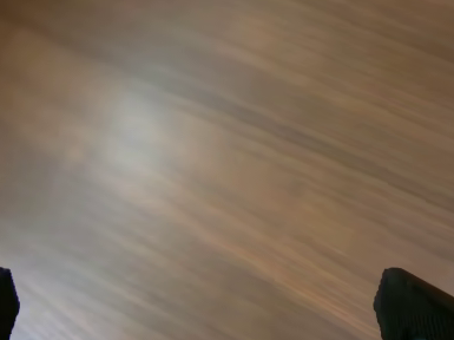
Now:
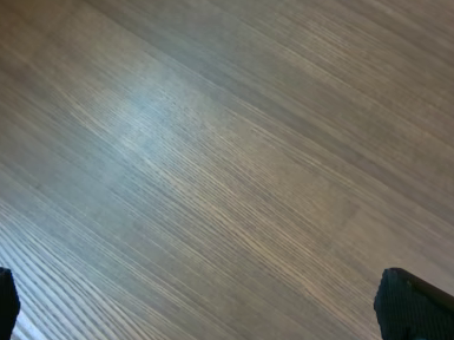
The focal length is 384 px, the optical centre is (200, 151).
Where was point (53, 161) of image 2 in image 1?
[6, 182]
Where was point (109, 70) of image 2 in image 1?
[49, 87]
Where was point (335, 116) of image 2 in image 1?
[271, 98]
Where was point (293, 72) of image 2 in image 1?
[224, 62]
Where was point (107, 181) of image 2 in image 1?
[60, 194]
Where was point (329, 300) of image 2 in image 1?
[287, 279]
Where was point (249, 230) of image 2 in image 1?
[201, 222]
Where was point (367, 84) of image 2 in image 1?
[298, 63]
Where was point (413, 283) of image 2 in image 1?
on the gripper
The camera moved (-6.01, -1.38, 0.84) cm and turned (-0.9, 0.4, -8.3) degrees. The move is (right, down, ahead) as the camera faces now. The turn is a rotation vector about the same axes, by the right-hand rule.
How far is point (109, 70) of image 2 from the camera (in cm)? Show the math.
In image 1: (49, 87)
Lens distortion: small
Corrected for the turn = (49, 87) rotated by (0.9, -0.4, 8.3) degrees = (57, 59)
Shift in x = 57 - 109 = -52 px
Pixels from centre = 57 - 200 = -143 px
Depth = (focal length * move right - pixels from centre * move ahead) / shift = (384 * (-6.01) - (-143) * 0.84) / (-52) = (-2307.84 - (-120.12)) / (-52) = -2187.72 / (-52) = 42.1 cm
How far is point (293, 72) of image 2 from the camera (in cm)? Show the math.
In image 1: (224, 62)
Lens distortion: small
Corrected for the turn = (224, 62) rotated by (0.9, -0.4, 8.3) degrees = (234, 60)
Shift in x = 234 - 293 = -59 px
Pixels from centre = 234 - 200 = 34 px
Depth = (focal length * move right - pixels from centre * move ahead) / shift = (384 * (-6.01) - 34 * 0.84) / (-59) = (-2307.84 - 28.56) / (-59) = -2336.4 / (-59) = 39.6 cm
